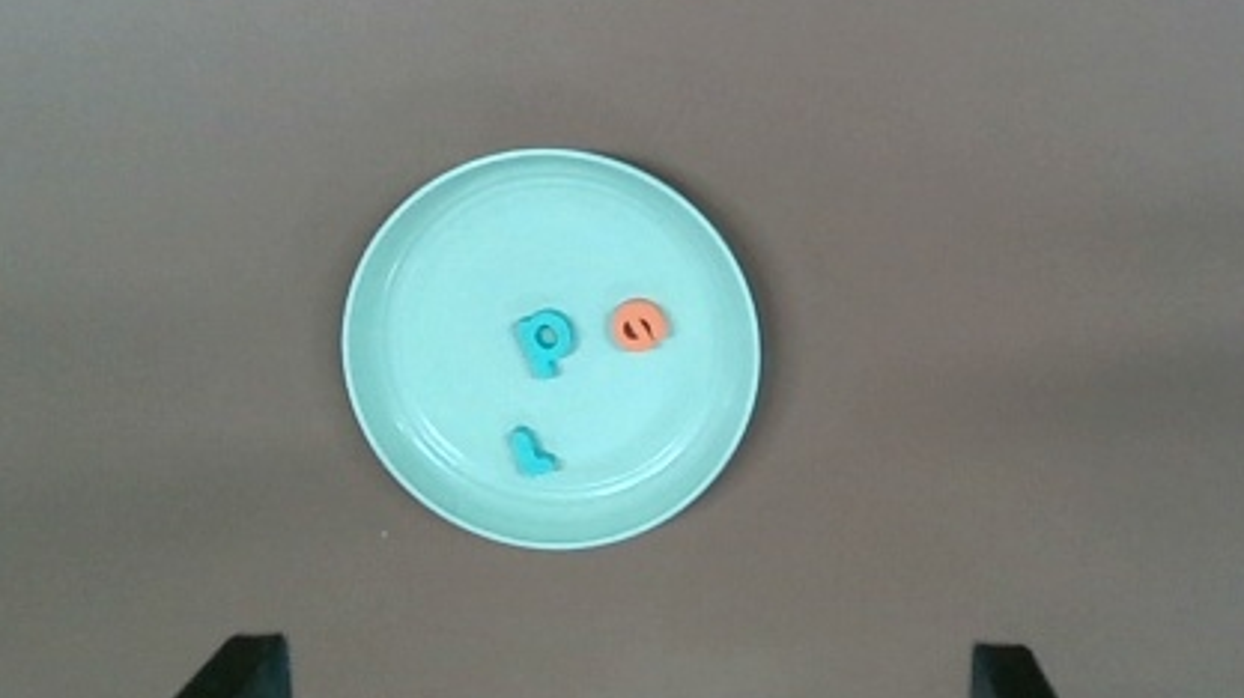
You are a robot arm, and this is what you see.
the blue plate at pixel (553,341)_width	198 mm
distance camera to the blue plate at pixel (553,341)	567 mm
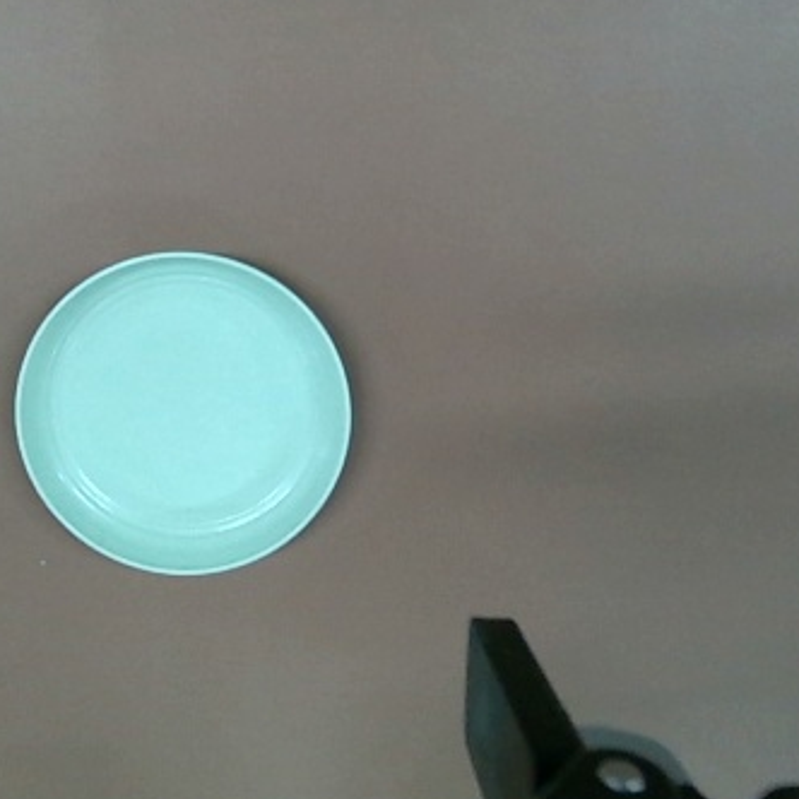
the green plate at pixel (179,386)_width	199 mm
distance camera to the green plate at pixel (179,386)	569 mm
